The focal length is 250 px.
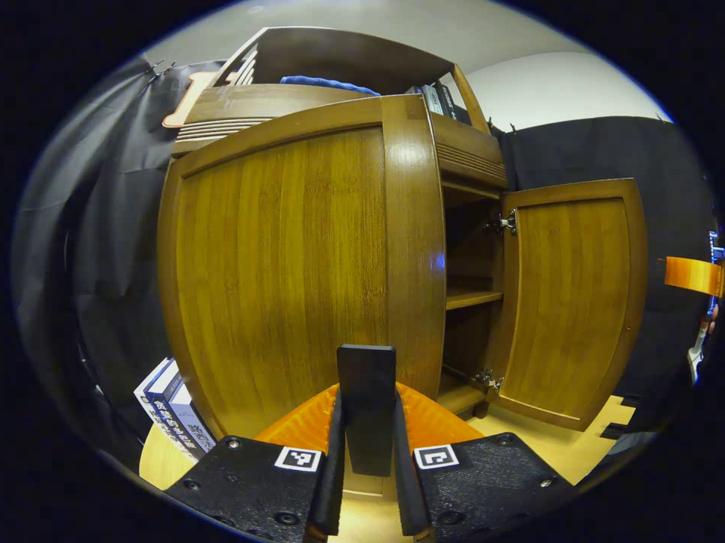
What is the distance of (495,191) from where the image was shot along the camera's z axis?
380mm

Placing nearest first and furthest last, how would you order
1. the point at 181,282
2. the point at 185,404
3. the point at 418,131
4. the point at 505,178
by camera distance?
the point at 418,131 → the point at 181,282 → the point at 185,404 → the point at 505,178

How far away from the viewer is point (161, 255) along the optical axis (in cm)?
18.3

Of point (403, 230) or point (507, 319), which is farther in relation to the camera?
point (507, 319)

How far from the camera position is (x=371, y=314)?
15.1cm

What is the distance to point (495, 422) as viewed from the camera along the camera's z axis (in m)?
0.409

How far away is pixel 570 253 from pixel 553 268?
4.4cm

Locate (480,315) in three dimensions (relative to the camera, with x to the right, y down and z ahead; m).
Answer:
(0.255, 0.108, 0.469)

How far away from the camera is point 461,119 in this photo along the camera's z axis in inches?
17.81

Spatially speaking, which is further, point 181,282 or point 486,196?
point 486,196

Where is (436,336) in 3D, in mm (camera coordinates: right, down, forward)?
(49, 49, 149)

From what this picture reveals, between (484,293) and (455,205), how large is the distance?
231 millimetres

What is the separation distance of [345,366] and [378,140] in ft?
0.530

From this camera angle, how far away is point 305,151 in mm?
146

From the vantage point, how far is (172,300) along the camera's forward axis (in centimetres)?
18.6

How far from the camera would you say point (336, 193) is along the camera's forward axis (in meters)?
0.149

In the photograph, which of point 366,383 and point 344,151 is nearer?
point 366,383

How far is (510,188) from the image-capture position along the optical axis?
37.8 cm

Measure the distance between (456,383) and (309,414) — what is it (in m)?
0.555

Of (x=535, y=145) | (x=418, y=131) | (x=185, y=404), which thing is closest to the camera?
(x=418, y=131)

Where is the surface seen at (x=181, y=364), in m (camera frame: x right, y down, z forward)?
(-0.205, 0.118, 0.196)

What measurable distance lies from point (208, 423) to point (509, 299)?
53.8 cm

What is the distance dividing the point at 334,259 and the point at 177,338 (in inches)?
8.08
